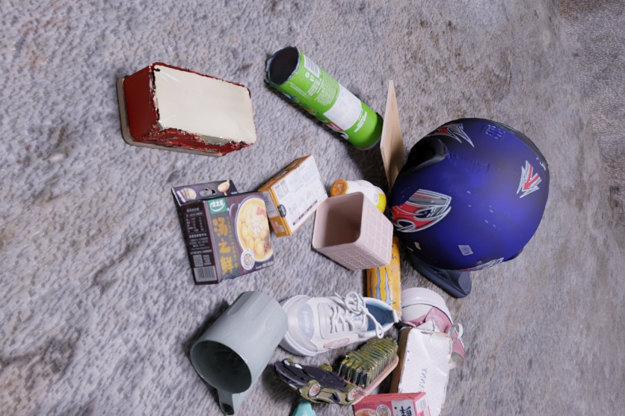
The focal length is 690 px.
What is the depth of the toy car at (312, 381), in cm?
96.1
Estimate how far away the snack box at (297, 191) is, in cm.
101.2
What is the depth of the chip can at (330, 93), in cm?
111.0
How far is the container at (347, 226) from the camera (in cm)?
109.7
